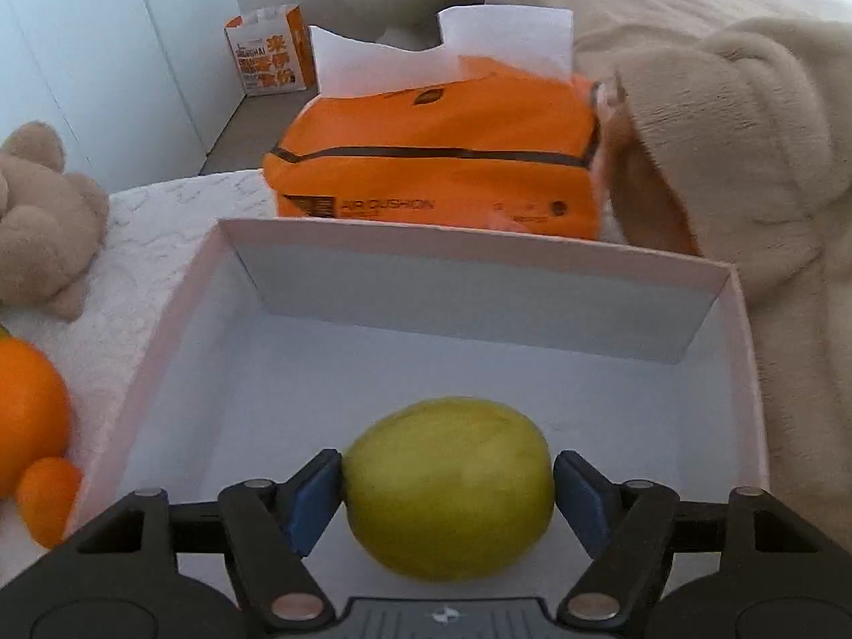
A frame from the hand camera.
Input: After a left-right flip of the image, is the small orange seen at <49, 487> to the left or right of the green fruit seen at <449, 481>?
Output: Right
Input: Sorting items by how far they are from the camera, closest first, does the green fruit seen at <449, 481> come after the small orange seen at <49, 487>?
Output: No
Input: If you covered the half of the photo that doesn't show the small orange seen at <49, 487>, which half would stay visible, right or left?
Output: Left
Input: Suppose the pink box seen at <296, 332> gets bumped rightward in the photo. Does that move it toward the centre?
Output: Yes
